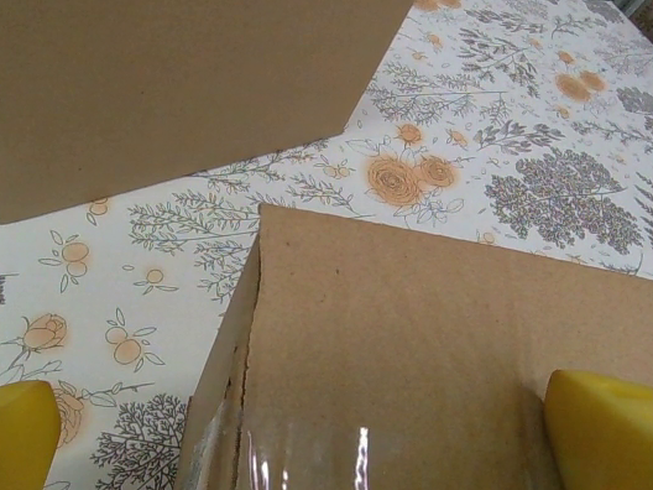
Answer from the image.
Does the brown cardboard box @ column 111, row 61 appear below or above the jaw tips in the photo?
Above.
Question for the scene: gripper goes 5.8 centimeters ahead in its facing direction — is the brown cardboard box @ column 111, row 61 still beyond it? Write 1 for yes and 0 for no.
1
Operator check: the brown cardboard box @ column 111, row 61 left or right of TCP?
Left.
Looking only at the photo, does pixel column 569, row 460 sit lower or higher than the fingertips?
Lower.
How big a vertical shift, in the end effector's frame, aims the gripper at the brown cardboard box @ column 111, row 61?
4.6 centimeters up.
